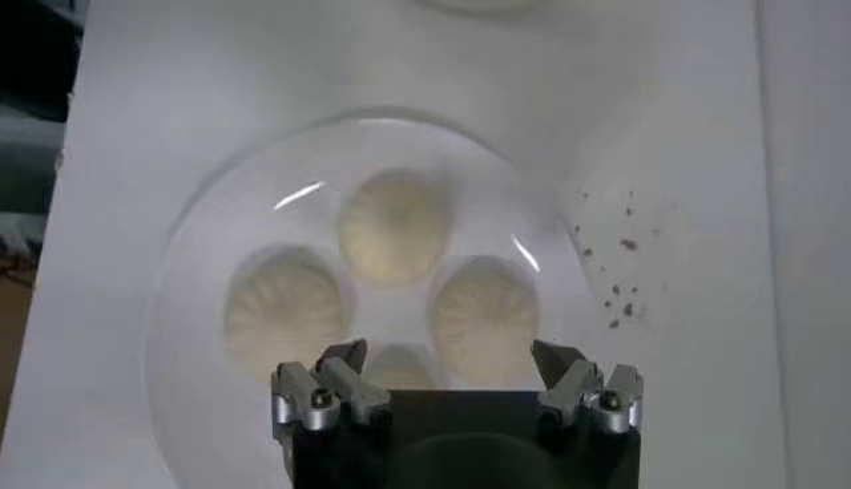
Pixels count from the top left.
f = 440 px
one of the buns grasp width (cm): 8.6
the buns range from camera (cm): 33.6
